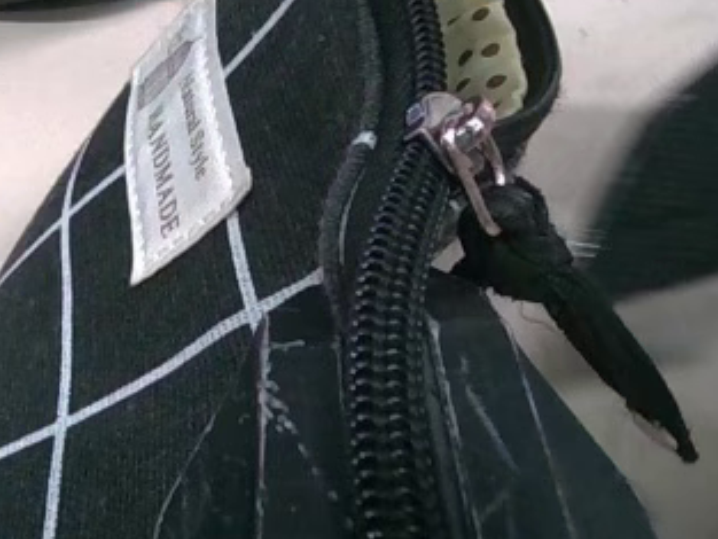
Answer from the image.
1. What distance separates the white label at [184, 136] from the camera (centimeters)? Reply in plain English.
Relative to the camera, the white label at [184, 136] sits at a depth of 14.6 centimeters.
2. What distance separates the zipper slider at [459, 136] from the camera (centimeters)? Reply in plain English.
Relative to the camera, the zipper slider at [459, 136] sits at a depth of 9.0 centimeters.
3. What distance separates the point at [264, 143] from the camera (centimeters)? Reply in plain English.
Relative to the camera, the point at [264, 143] sits at a depth of 12.8 centimeters.
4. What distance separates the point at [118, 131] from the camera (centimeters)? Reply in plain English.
Relative to the camera, the point at [118, 131] sits at a depth of 16.5 centimeters.
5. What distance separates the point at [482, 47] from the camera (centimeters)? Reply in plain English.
Relative to the camera, the point at [482, 47] sits at a depth of 13.7 centimeters.
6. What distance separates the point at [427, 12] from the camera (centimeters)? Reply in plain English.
Relative to the camera, the point at [427, 12] sits at a depth of 11.1 centimeters.
